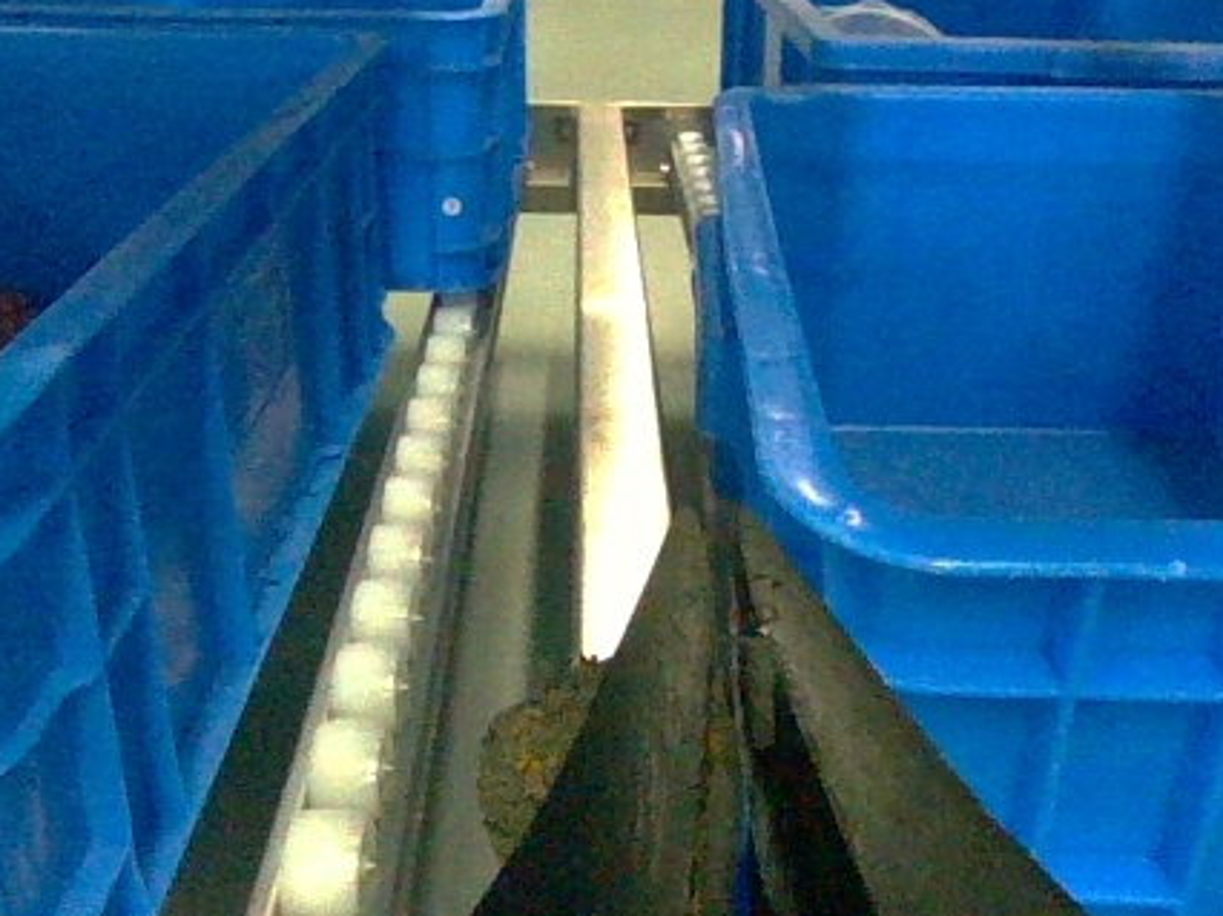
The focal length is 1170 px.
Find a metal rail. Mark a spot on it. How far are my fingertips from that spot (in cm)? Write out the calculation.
Where the fingertips would meet: at (721, 558), depth ≈ 10.0 cm
Metal rail: at (618, 414), depth ≈ 54.3 cm
Ahead = object depth − fingertip depth = 54.3 − 10.0 = 44.3 cm
Right of the fingertips ≈ -0.9 cm
Down from the fingertips ≈ 3.3 cm
Straight-line distance = √(ahead² + right² + down²) = √(44.3² + (-0.9)² + 3.3²) = 44.4 cm
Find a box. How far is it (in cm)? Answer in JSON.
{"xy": [1109, 647], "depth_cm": 19.0}
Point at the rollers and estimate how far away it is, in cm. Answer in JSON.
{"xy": [394, 561], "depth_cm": 46.0}
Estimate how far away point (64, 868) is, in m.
0.264
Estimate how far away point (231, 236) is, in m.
0.355
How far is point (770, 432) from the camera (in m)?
0.217
